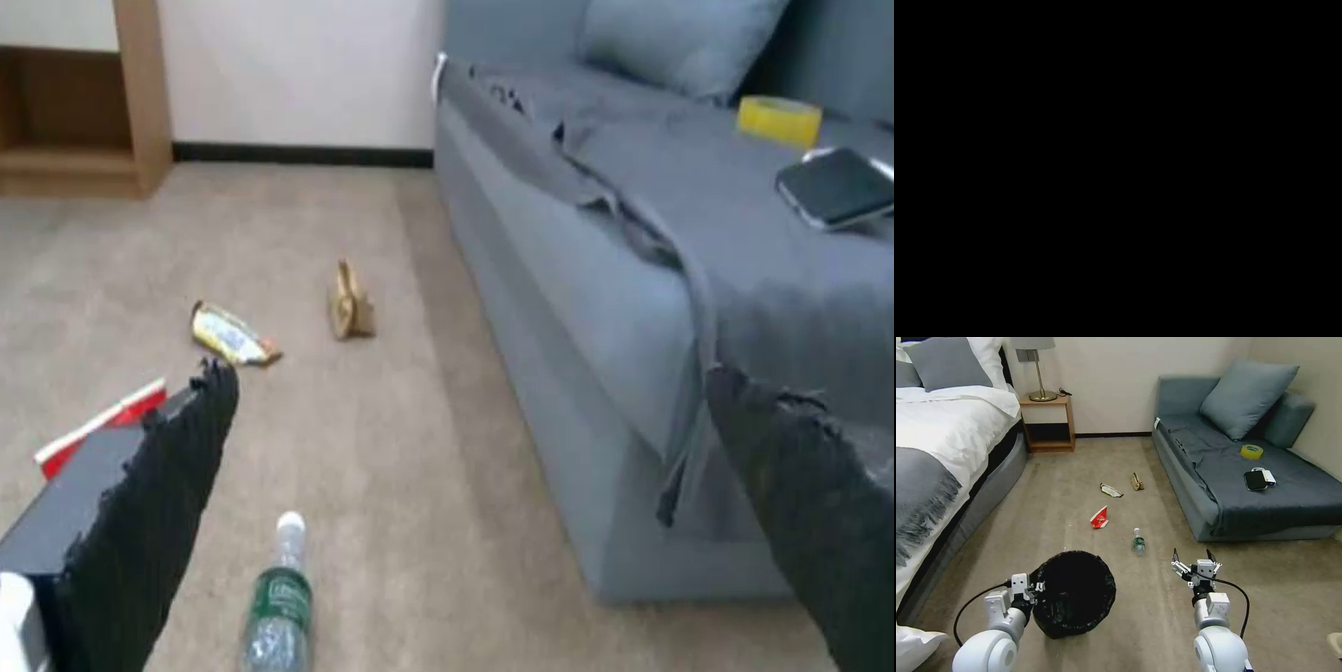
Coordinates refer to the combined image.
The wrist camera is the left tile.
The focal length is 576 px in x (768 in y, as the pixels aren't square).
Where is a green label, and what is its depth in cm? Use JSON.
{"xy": [277, 609], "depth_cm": 53.7}
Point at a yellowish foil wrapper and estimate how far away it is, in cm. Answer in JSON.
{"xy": [232, 336], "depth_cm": 98.6}
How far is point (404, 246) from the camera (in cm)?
140.4
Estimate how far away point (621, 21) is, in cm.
138.1
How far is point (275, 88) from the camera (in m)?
1.78
